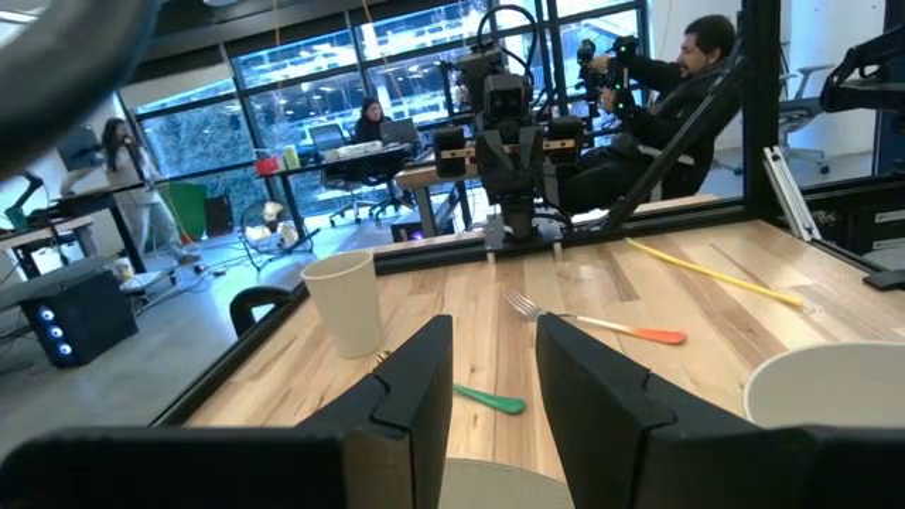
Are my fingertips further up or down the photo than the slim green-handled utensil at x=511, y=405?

Up.

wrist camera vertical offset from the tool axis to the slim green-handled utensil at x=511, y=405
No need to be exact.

Down: 200mm.

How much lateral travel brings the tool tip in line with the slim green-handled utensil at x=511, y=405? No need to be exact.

Right: 37mm.

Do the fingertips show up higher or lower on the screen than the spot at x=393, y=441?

Higher.

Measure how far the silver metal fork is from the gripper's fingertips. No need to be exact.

394mm.

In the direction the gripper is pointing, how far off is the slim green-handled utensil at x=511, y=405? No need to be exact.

234mm.

